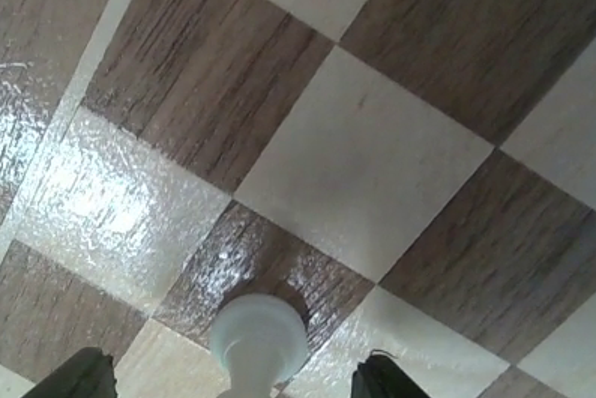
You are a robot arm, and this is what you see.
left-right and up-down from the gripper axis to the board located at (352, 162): right 1.8 centimeters; up 3.3 centimeters
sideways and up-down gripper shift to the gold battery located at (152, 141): no gold battery in this image
